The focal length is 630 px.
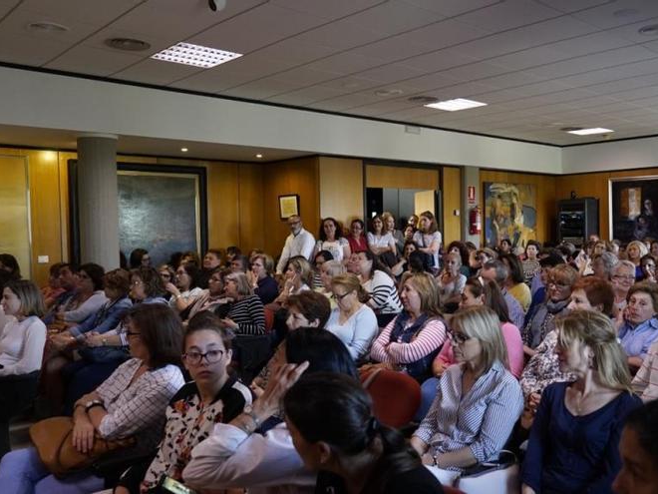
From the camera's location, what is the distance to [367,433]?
1601mm

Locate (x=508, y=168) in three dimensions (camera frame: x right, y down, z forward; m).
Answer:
(3.78, -1.65, 12.97)

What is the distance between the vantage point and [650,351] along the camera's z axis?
3047 millimetres

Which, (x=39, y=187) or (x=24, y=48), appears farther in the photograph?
(x=39, y=187)

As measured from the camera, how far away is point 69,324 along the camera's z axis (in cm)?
597

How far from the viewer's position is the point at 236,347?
494 centimetres

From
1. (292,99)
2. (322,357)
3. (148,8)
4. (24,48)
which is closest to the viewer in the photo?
(322,357)

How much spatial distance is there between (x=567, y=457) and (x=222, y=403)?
136cm

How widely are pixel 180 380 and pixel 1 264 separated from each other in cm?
558

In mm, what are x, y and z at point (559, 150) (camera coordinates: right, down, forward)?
(5314, -2228, 14153)

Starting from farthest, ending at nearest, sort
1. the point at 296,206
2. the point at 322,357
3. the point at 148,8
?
the point at 296,206, the point at 148,8, the point at 322,357

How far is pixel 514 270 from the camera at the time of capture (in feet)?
18.4

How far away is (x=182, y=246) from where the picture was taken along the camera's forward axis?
10175 mm

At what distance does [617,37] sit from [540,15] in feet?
3.82

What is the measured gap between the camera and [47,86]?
7.25 m

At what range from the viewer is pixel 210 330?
266 centimetres

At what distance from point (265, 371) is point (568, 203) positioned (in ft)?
38.5

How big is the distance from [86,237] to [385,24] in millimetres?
4607

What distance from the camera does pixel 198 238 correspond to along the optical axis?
408 inches

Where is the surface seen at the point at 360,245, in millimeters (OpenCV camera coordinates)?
(493, -31, 9770)

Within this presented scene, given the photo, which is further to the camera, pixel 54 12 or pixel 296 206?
pixel 296 206

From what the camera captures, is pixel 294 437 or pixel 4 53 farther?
pixel 4 53

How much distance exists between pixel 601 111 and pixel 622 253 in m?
2.41
